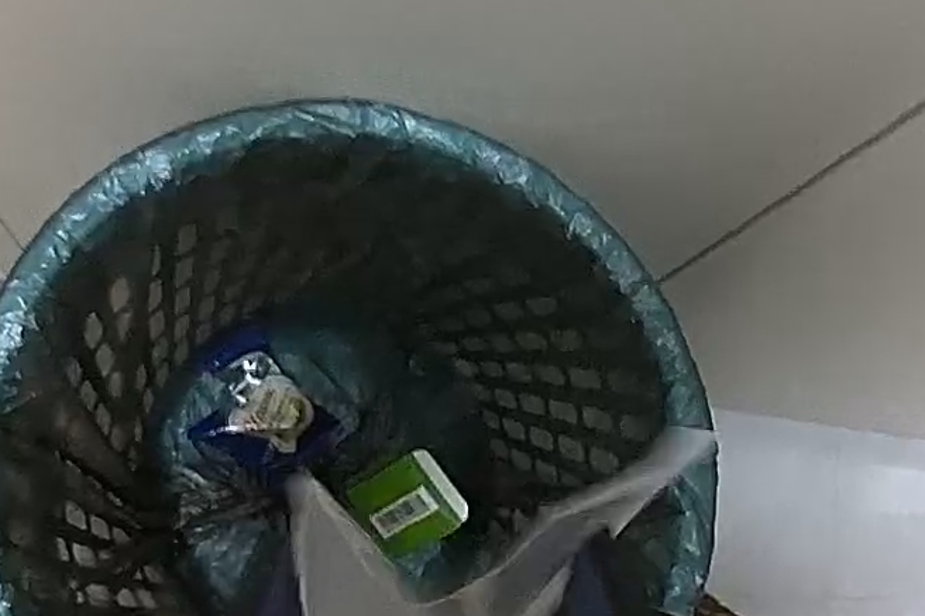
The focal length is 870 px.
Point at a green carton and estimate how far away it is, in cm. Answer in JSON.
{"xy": [405, 506], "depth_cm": 45.4}
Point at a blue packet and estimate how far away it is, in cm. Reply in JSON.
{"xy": [250, 415], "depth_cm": 51.6}
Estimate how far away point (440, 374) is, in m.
0.511
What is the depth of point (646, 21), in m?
0.244
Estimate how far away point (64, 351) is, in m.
0.320
